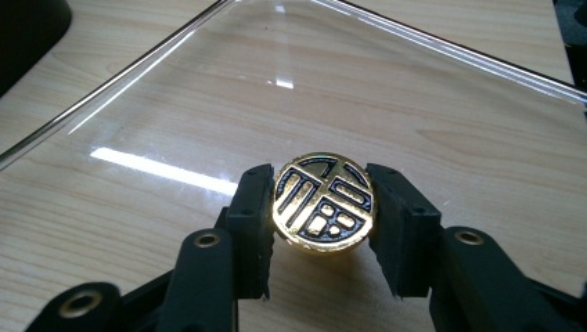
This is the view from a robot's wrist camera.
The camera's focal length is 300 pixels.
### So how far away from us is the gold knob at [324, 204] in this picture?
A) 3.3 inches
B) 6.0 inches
A) 3.3 inches

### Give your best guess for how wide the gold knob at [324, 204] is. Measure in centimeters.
2.9 centimeters

